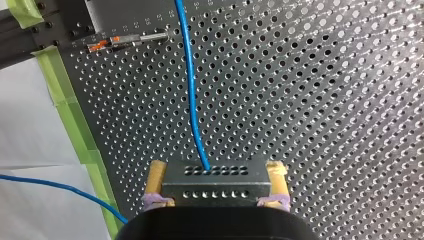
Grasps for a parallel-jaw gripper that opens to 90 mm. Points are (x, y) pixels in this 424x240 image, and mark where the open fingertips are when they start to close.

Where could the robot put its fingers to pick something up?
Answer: [[111, 28], [123, 57]]

